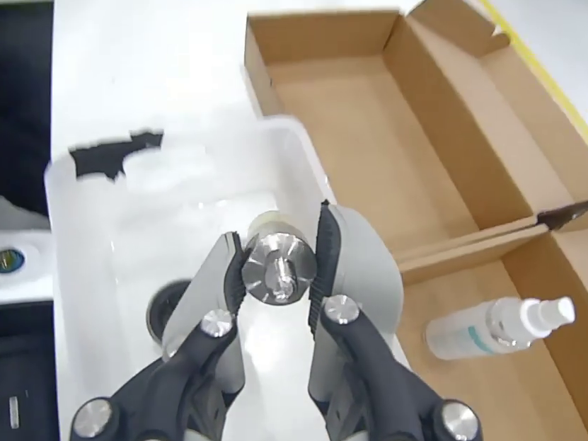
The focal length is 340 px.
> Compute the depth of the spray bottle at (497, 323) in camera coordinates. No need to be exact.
Close to 9 in.
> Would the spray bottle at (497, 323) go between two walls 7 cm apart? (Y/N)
Y
